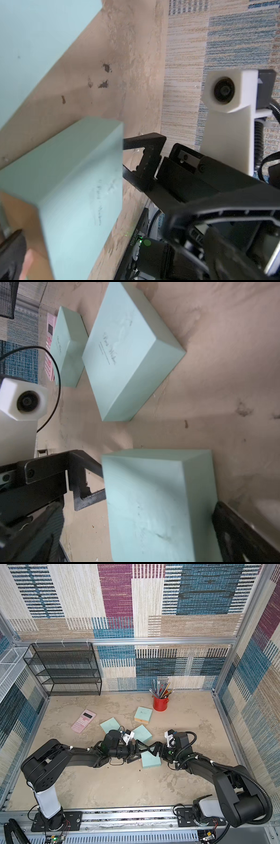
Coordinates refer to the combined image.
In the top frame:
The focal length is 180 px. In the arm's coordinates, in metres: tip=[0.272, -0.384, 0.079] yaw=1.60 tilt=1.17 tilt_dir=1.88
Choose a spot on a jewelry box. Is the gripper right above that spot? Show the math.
Jewelry box: at (72, 178)
Going straight down, the gripper lands at: (81, 223)
Gap right in the picture ~ -0.006 m
Gap up in the picture ~ 0.029 m
Picture right, in the arm's axes = (cos(yaw), sin(yaw)) = (cos(1.60), sin(1.60)) = (-0.029, 1.000)
Picture up, in the arm's axes = (-sin(yaw), cos(yaw)) = (-1.000, -0.029)
Move = gap right * picture right + gap up * picture up = -0.006 * (-0.029, 1.000) + 0.029 * (-1.000, -0.029) = (-0.029, -0.007) m
New position = tip + move = (0.272, -0.384) + (-0.029, -0.007) = (0.243, -0.391) m
Distance to move = sqrt((-0.029)**2 + (-0.007)**2) = 0.030 m
Lined up (within 0.02 m)? 0.030 >= 0.02, so no
